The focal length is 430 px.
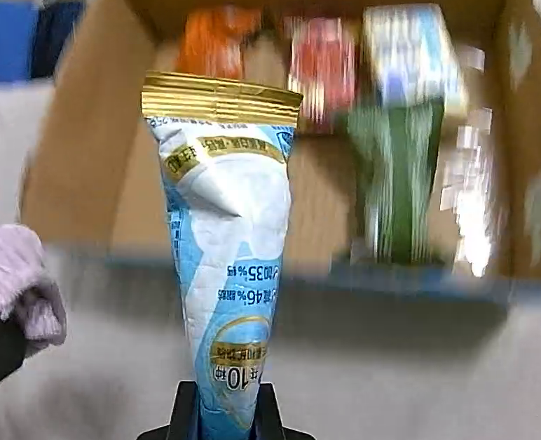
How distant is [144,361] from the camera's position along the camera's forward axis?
314 mm

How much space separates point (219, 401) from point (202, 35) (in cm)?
31.9

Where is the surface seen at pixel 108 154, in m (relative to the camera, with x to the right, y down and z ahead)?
(-0.137, -0.059, 0.352)

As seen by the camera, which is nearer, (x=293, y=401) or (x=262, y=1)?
(x=293, y=401)

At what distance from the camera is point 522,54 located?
26.3cm

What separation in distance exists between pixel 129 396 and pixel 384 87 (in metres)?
0.30

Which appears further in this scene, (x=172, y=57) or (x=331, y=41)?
(x=172, y=57)

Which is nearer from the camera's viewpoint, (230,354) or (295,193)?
(230,354)

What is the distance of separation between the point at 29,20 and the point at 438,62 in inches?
34.82

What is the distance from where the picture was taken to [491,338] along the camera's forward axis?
267 mm

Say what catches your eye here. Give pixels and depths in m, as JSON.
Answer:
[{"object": "blue pouch", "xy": [228, 258], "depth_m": 0.095}]

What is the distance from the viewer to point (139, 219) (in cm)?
35.0

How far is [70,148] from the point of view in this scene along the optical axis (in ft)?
1.01

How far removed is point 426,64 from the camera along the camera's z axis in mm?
282

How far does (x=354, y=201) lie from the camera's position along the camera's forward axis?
1.040 ft

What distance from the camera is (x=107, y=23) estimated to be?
0.34m

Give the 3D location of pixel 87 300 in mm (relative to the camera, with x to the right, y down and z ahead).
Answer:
(-156, 66, 341)

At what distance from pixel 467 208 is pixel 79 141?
29.9 centimetres
